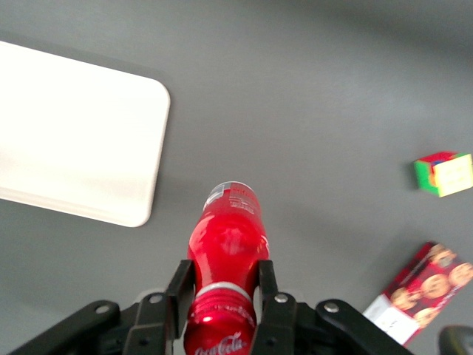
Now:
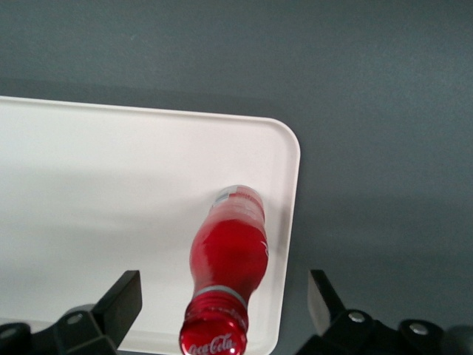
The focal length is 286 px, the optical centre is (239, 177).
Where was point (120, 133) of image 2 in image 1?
[66, 76]
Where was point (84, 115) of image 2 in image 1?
[45, 61]
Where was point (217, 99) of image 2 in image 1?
[127, 65]
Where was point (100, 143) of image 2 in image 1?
[53, 80]
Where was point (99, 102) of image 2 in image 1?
[56, 55]
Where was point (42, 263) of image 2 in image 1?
[7, 150]
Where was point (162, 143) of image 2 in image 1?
[91, 86]
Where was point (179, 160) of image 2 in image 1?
[100, 98]
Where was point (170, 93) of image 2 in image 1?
[99, 57]
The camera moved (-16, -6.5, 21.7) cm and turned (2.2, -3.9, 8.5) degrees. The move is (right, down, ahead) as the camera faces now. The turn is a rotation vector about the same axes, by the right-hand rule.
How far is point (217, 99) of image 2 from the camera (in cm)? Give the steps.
Same point in image 1: (127, 65)
Lens distortion: small
With the camera's turn undone = (127, 65) rotated by (-2.2, 3.9, -8.5) degrees = (136, 96)
Parallax in x = 136 - 217 = -81 px
Pixels from centre = 136 - 239 = -103 px
Depth = (focal length * move right - pixels from centre * move ahead) / parallax = (286 * (-16) - (-103) * 21.7) / (-81) = (-4576 - (-2235.1)) / (-81) = -2340.9 / (-81) = 28.9 cm
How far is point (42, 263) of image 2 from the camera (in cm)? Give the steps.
Same point in image 1: (7, 150)
Lens distortion: small
With the camera's turn undone = (7, 150) rotated by (-2.2, 3.9, -8.5) degrees = (37, 193)
Parallax in y = 193 - 263 = -70 px
Pixels from centre = 193 - 177 = 16 px
Depth = (focal length * move down - pixels from centre * move ahead) / parallax = (286 * (-6.5) - 16 * 21.7) / (-70) = (-1859 - 347.2) / (-70) = -2206.2 / (-70) = 31.5 cm
